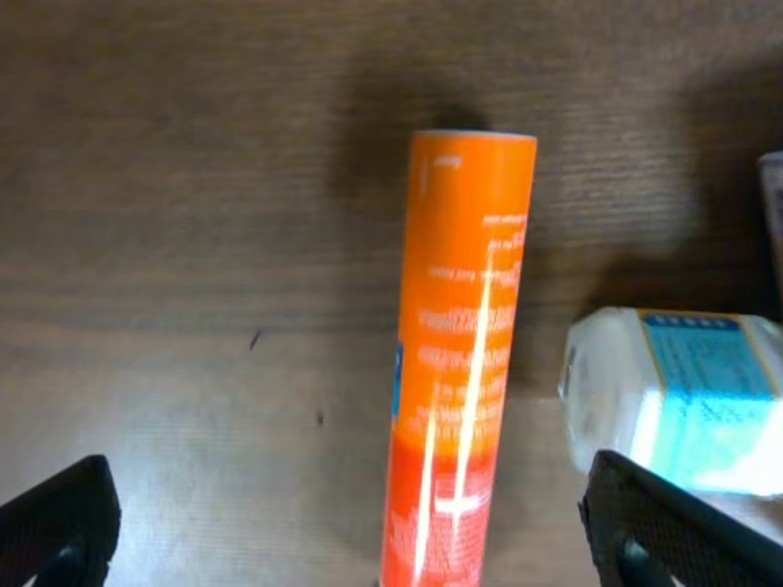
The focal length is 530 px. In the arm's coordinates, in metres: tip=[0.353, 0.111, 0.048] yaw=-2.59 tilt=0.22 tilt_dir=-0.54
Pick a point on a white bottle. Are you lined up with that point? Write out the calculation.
White bottle: pixel (692, 388)
Going straight down, the gripper lands at: (376, 356)
Offset right in the picture ≈ 0.068 m
Offset up in the picture ≈ 0.011 m (as if seen from straight overhead; perspective puts the point's pixel below the landing spot)
Picture right, in the arm's axes = (cos(yaw), sin(yaw)) = (cos(-2.59), sin(-2.59)) = (-0.852, -0.524)
Picture up, in the arm's axes = (-sin(yaw), cos(yaw)) = (0.524, -0.852)
Move = offset right × picture right + offset up × picture up = 0.068 × (-0.852, -0.524) + 0.011 × (0.524, -0.852) = (-0.052, -0.045) m
Goal = tip + move = (0.353, 0.111) + (-0.052, -0.045) = (0.301, 0.066) m
Distance to move = √((-0.052)² + (-0.045)²) = 0.069 m
Lined up (within 0.02 m)? 0.069 ≥ 0.02, so no
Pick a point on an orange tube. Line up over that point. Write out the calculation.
Orange tube: pixel (472, 165)
Going straight down, the gripper lands at: (376, 356)
Offset right in the picture ≈ 0.021 m
Offset up in the picture ≈ 0.055 m
Picture right, in the arm's axes = (cos(yaw), sin(yaw)) = (cos(-2.59), sin(-2.59)) = (-0.852, -0.524)
Picture up, in the arm's axes = (-sin(yaw), cos(yaw)) = (0.524, -0.852)
Move = offset right × picture right + offset up × picture up = 0.021 × (-0.852, -0.524) + 0.055 × (0.524, -0.852) = (0.011, -0.058) m
Goal = tip + move = (0.353, 0.111) + (0.011, -0.058) = (0.364, 0.053) m
Distance to move = √(0.011² + (-0.058)²) = 0.059 m
Lined up before moving (within 0.02 m)? 0.059 ≥ 0.02, so no
